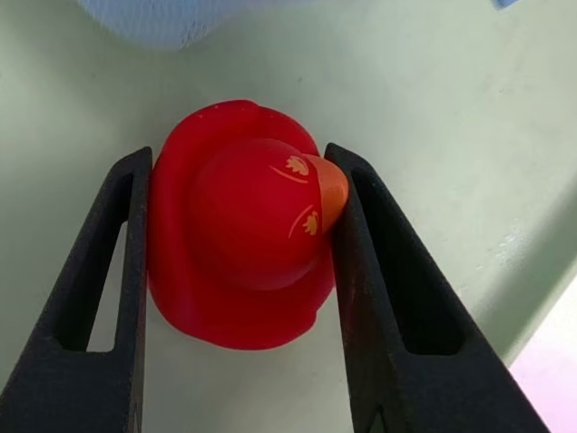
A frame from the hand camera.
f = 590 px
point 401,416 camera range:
7 cm
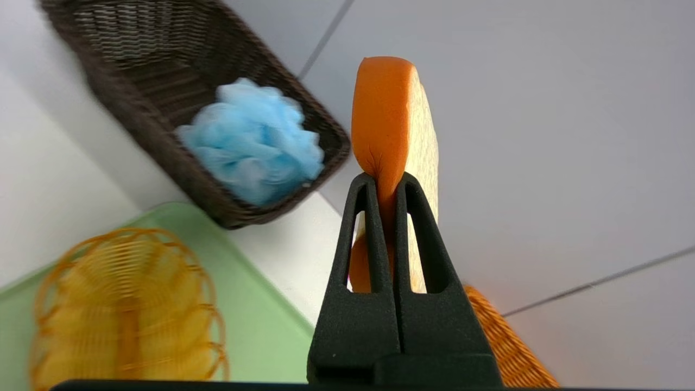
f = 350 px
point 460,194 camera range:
41 cm
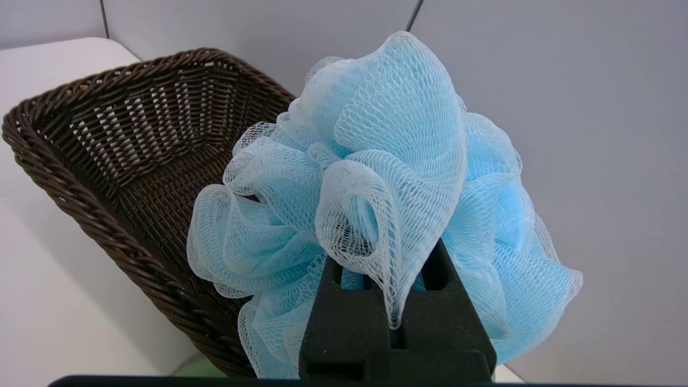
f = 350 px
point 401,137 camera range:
9 cm
